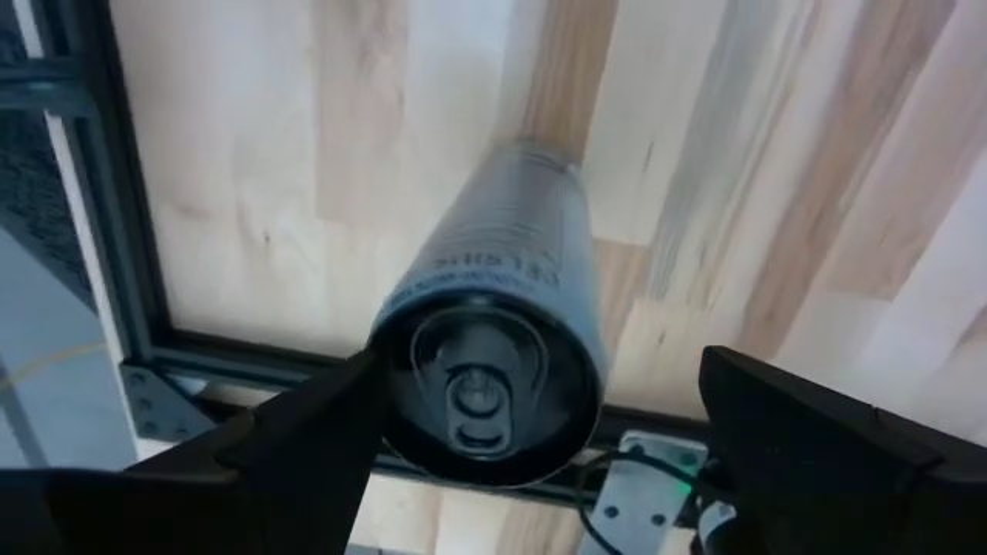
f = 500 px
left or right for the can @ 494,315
left

